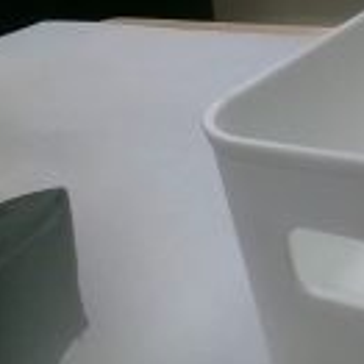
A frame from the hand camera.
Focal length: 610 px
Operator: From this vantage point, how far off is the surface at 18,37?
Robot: 28.0 inches
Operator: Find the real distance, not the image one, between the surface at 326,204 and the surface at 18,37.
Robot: 25.2 inches
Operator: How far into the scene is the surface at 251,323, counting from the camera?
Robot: 8.9 inches
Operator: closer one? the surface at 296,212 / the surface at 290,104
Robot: the surface at 296,212
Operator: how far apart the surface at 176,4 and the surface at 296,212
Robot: 59.6 inches
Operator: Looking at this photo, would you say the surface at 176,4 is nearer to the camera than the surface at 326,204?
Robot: no
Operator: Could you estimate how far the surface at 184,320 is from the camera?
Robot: 9.3 inches
